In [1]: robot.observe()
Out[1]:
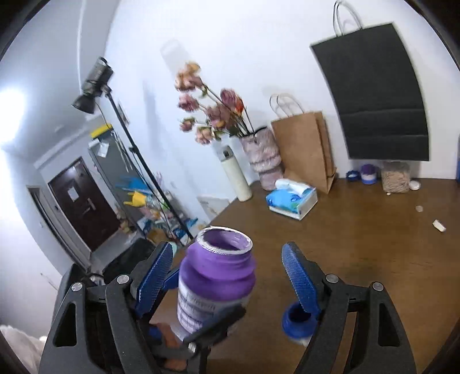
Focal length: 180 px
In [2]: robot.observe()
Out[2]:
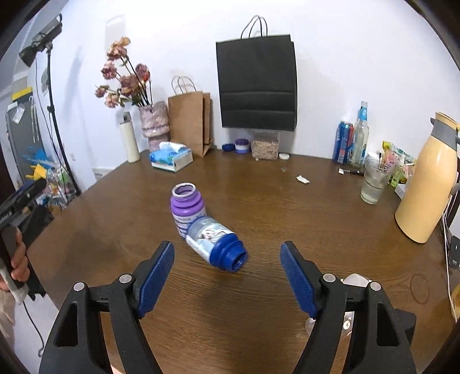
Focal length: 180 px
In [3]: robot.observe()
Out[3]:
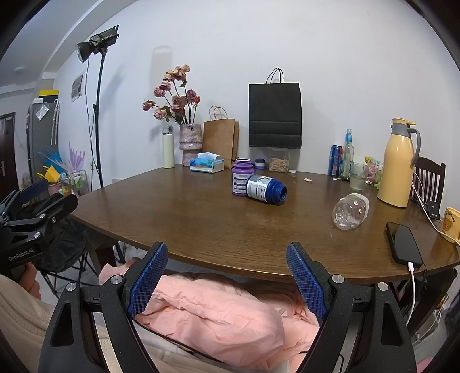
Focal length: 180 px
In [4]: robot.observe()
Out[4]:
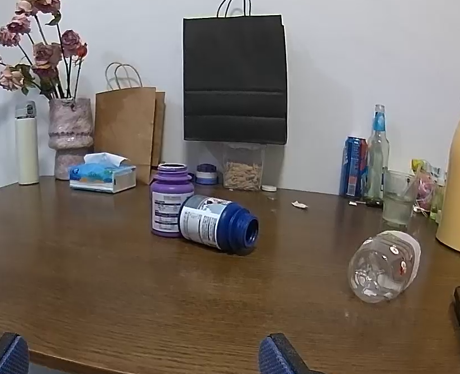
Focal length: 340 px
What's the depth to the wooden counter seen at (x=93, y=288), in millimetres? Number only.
311
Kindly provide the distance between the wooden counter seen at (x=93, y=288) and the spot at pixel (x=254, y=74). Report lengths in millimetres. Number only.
641
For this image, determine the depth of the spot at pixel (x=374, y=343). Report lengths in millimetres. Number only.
261
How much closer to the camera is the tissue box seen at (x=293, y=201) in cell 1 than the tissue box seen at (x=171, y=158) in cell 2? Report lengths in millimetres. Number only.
92
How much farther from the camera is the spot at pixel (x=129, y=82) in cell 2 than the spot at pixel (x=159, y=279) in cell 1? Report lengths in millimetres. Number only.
408
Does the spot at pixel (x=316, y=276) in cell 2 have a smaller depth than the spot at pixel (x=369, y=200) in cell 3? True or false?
True
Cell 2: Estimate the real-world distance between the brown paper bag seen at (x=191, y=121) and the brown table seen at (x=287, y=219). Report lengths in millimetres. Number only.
518
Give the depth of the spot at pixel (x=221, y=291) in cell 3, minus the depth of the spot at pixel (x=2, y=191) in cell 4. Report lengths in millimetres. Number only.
-460
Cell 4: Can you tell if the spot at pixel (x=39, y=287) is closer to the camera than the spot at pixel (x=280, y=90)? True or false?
True
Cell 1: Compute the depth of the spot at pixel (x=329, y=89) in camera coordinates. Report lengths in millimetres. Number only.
326
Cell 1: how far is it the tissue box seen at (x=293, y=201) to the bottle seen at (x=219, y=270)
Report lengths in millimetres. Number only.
406
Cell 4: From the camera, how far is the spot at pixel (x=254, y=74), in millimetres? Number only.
796
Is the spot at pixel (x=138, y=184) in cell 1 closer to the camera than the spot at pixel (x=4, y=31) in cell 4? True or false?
False
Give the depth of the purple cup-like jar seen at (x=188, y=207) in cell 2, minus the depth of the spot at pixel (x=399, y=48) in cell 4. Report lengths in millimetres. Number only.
-577
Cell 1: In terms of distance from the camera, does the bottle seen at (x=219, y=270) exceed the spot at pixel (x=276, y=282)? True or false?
False
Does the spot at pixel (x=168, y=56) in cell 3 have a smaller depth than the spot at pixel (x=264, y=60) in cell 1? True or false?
False
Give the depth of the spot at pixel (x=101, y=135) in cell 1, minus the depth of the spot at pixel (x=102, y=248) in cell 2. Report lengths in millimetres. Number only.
1768
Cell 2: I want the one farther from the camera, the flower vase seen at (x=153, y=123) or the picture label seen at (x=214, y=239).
flower vase
